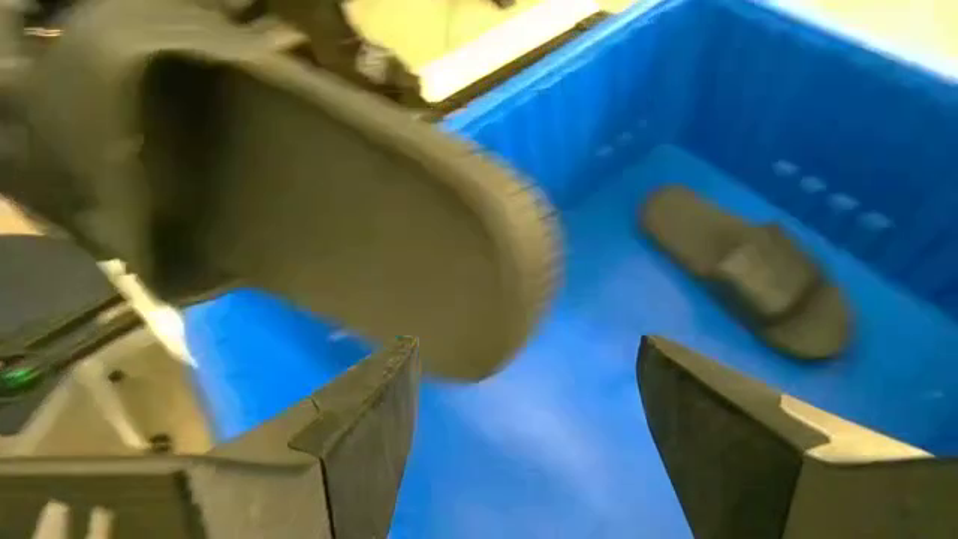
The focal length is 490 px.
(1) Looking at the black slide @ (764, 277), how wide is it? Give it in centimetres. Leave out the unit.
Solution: 8.9
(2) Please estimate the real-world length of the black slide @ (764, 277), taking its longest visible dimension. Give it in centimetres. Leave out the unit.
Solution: 23.7
